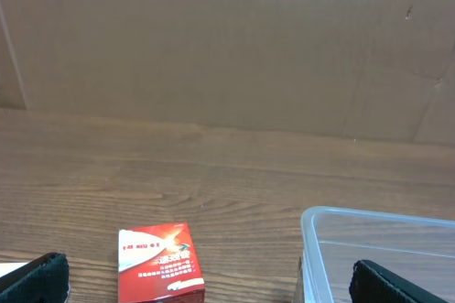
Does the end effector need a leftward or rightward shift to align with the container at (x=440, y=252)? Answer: right
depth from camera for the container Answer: ~0.24m
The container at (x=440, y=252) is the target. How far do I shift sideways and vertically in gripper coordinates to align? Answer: 0.19m to the right, then 0.10m down
